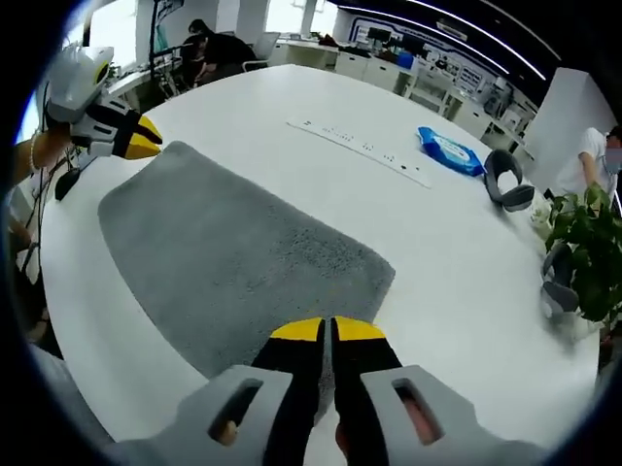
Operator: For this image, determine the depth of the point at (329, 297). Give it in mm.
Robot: 165 mm.
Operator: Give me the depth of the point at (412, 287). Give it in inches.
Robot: 7.7 in.
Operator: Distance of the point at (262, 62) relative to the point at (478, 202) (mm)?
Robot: 2167 mm.
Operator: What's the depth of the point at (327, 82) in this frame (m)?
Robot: 0.609 m.
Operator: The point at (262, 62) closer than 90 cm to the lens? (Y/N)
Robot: N.
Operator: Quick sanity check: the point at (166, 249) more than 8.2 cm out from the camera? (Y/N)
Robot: Y.
